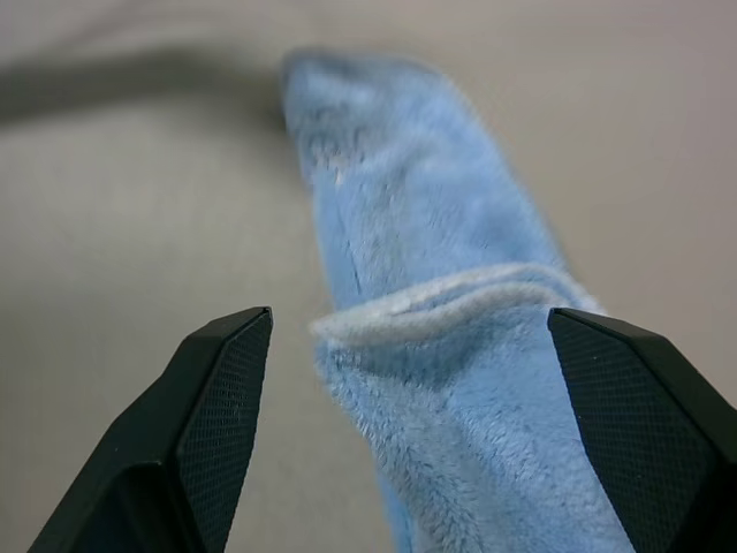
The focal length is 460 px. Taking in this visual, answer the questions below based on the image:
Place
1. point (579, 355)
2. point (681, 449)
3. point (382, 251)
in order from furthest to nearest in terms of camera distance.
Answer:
1. point (382, 251)
2. point (579, 355)
3. point (681, 449)

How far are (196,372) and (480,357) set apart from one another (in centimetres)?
11.1

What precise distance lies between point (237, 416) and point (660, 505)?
69mm

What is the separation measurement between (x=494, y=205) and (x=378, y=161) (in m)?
0.060

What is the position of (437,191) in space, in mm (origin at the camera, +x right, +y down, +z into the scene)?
(36, -40, 218)

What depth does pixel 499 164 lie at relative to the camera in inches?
9.08

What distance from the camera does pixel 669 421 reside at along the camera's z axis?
6.5 cm

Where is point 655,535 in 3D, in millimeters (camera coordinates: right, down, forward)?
(45, 40, 69)

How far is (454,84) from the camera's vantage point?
0.268m

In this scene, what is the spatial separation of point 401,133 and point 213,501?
0.207 m

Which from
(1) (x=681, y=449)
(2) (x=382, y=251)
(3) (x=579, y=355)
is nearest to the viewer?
(1) (x=681, y=449)

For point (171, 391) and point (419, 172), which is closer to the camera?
point (171, 391)

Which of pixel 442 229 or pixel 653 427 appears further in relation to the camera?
pixel 442 229

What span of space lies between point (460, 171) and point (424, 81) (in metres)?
0.072

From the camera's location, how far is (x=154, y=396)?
66 millimetres

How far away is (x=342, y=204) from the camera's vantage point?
0.702 ft

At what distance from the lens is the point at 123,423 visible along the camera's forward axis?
6.2 cm

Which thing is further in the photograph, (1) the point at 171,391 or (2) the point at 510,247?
(2) the point at 510,247

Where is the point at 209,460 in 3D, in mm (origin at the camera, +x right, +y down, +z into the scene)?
(-23, 27, 67)

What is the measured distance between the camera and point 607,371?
0.082 metres

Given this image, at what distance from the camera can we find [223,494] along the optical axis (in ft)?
0.239

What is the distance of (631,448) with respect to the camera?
7.4 cm
